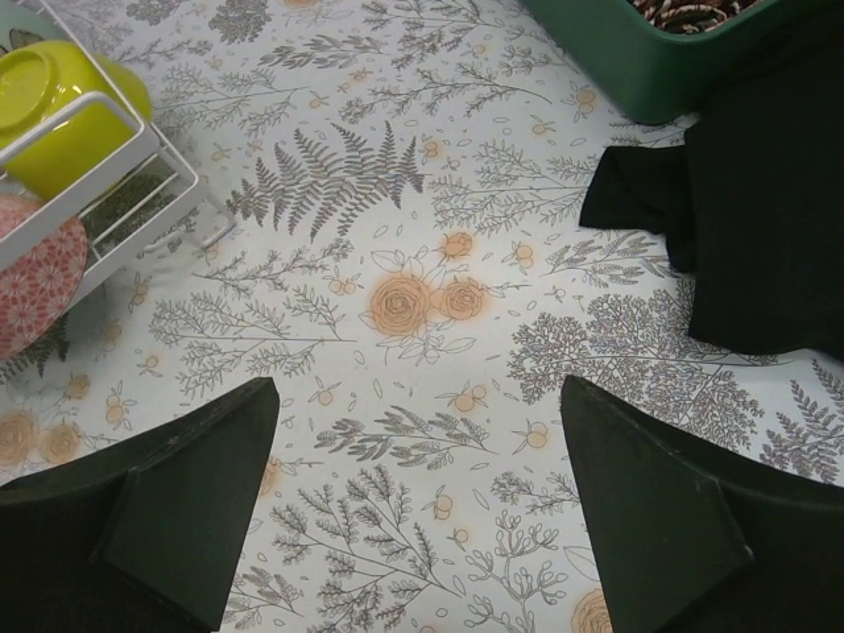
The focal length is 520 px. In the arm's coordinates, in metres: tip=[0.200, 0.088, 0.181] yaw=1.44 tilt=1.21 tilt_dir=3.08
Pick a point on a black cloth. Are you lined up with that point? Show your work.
Black cloth: pixel (745, 203)
Where the gripper would land if lowered straight down: (469, 447)
Offset right in the image ≈ 0.158 m
Offset up in the image ≈ 0.123 m
Image right, in the arm's axes = (cos(yaw), sin(yaw)) = (cos(1.44), sin(1.44)) = (0.130, 0.991)
Image up, in the arm's axes = (-sin(yaw), cos(yaw)) = (-0.991, 0.130)
Move = offset right × image right + offset up × image up = 0.158 × (0.130, 0.991) + 0.123 × (-0.991, 0.130) = (-0.101, 0.173) m
Goal = tip + move = (0.200, 0.088) + (-0.101, 0.173) = (0.099, 0.261) m
Length of the move = √((-0.101)² + 0.173²) = 0.200 m
Lined up (within 0.02 m)? 0.200 ≥ 0.02, so no
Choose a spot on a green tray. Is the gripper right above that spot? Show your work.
Green tray: pixel (652, 71)
Where the gripper would land if lowered straight down: (469, 447)
Offset right in the image ≈ 0.120 m
Offset up in the image ≈ 0.212 m
Image right, in the arm's axes = (cos(yaw), sin(yaw)) = (cos(1.44), sin(1.44)) = (0.130, 0.991)
Image up, in the arm's axes = (-sin(yaw), cos(yaw)) = (-0.991, 0.130)
Move = offset right × image right + offset up × image up = 0.120 × (0.130, 0.991) + 0.212 × (-0.991, 0.130) = (-0.194, 0.146) m
Goal = tip + move = (0.200, 0.088) + (-0.194, 0.146) = (0.006, 0.234) m
Length of the move = √((-0.194)² + 0.146²) = 0.243 m
Lined up (within 0.02 m)? 0.243 ≥ 0.02, so no
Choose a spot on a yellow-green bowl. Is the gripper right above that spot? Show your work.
Yellow-green bowl: pixel (45, 75)
Where the gripper would land if lowered straight down: (469, 447)
Offset right in the image ≈ -0.245 m
Offset up in the image ≈ 0.215 m
Image right, in the arm's axes = (cos(yaw), sin(yaw)) = (cos(1.44), sin(1.44)) = (0.130, 0.991)
Image up, in the arm's axes = (-sin(yaw), cos(yaw)) = (-0.991, 0.130)
Move = offset right × image right + offset up × image up = -0.245 × (0.130, 0.991) + 0.215 × (-0.991, 0.130) = (-0.245, -0.215) m
Goal = tip + move = (0.200, 0.088) + (-0.245, -0.215) = (-0.045, -0.127) m
Length of the move = √((-0.245)² + (-0.215)²) = 0.326 m
Lined up (within 0.02 m)? 0.326 ≥ 0.02, so no
